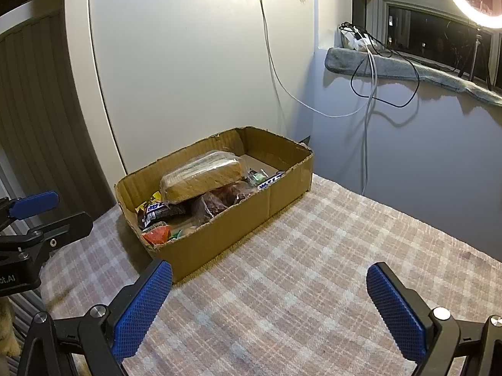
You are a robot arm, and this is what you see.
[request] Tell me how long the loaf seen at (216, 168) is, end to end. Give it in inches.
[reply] 4.5 inches
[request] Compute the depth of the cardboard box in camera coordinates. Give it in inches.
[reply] 16.8 inches
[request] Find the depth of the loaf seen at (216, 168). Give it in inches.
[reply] 12.2 inches
